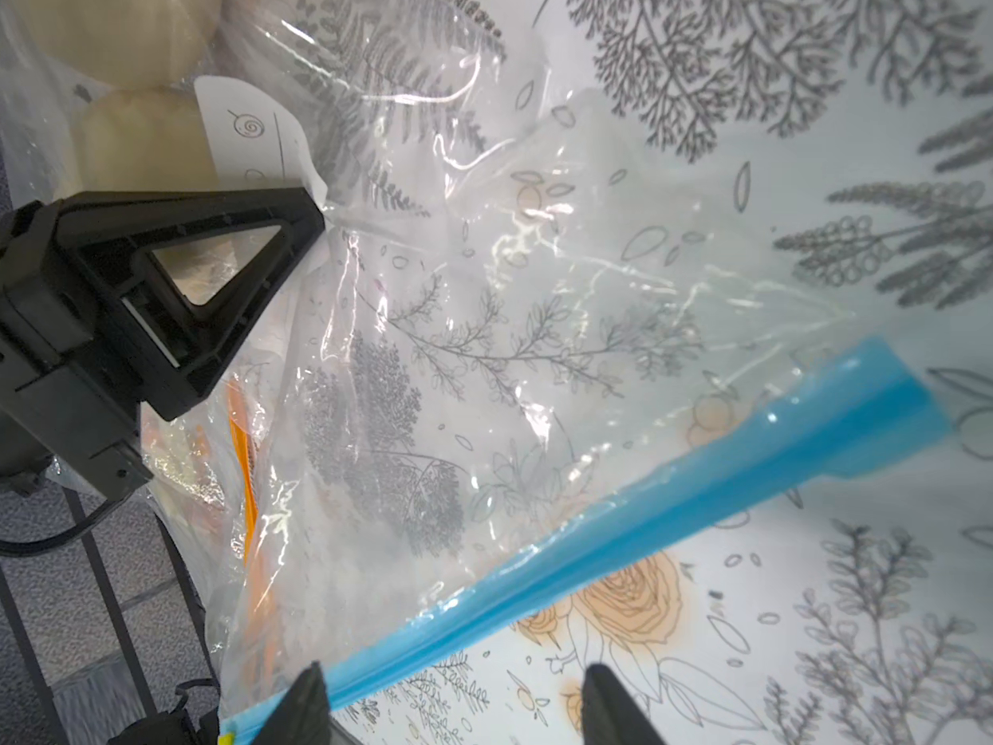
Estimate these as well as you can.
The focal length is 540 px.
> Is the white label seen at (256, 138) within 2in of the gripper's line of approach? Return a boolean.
false
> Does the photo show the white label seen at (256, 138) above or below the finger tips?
above
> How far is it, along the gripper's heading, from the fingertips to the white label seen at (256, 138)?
approx. 13.9cm
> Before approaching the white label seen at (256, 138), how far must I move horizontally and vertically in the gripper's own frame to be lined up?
left by 6.8cm and up by 7.8cm
